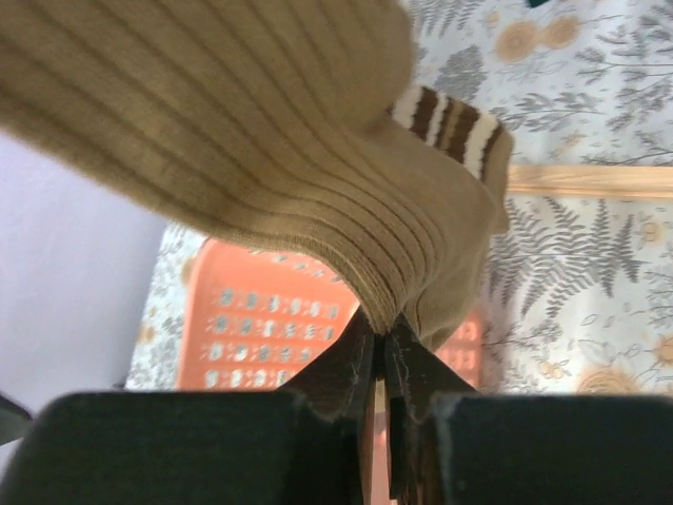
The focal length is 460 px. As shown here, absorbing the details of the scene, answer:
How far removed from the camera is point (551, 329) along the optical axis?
33.0 cm

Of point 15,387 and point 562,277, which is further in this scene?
point 15,387

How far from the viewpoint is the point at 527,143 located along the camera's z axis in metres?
0.373

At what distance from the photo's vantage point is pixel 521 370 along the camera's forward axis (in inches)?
13.39

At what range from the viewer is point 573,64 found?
0.358 m

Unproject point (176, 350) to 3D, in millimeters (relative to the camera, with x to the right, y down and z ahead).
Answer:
(-241, 149, 717)

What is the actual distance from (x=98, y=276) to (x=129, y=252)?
6.2 centimetres

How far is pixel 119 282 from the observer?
0.834 metres

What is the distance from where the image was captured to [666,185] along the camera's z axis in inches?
10.07

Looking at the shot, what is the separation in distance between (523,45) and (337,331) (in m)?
0.321

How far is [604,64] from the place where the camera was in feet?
1.114

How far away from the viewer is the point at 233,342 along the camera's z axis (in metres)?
0.389

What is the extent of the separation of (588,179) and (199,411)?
318 millimetres

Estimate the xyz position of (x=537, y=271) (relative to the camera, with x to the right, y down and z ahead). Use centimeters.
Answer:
(16.0, 1.5, 34.7)

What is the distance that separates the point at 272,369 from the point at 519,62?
1.159 feet

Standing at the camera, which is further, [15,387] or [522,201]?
[15,387]

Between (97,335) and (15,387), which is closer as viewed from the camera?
(15,387)
